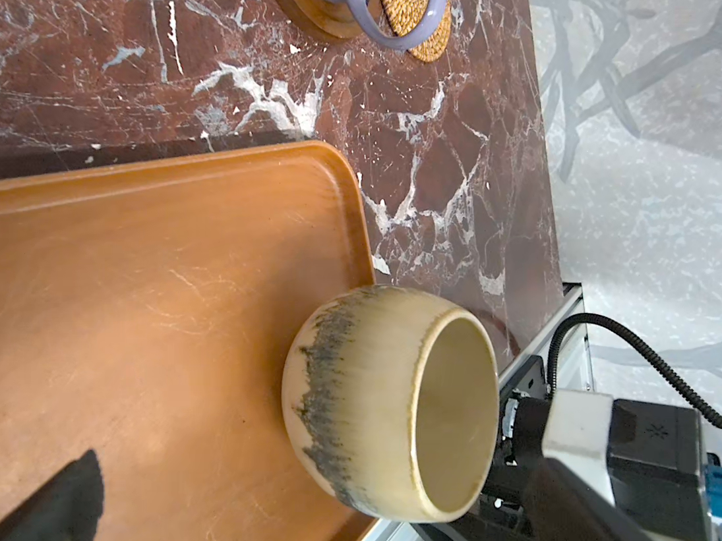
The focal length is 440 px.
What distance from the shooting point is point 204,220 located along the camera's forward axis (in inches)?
8.09

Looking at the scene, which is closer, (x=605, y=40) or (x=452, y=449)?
(x=452, y=449)

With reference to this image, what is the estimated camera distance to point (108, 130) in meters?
0.173

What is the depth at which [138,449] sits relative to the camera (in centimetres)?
18.3

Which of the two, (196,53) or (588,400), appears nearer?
(588,400)

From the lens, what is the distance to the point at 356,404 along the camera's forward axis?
192 mm

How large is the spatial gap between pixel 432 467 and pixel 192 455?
0.118 meters

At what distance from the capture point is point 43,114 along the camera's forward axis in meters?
0.154

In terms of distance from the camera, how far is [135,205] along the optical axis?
0.589ft

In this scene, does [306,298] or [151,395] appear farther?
[306,298]

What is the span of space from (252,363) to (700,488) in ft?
0.582

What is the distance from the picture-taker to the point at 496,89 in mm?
490

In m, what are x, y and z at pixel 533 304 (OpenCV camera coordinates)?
(0.199, 0.034, 0.557)

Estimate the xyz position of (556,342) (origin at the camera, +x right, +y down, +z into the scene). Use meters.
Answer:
(0.228, 0.077, 0.569)

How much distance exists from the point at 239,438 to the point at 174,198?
4.51 inches

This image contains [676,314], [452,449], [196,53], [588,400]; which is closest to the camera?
[588,400]

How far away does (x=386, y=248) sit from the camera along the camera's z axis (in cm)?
32.7

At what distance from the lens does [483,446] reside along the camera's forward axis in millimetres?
239

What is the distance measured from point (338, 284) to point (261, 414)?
0.283 feet

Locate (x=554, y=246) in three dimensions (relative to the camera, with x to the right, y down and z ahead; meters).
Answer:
(0.253, -0.033, 0.624)

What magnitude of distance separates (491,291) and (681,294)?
0.340 m

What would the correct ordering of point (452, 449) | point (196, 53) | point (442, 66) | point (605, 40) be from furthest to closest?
point (605, 40)
point (442, 66)
point (452, 449)
point (196, 53)

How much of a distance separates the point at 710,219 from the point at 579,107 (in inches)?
8.07
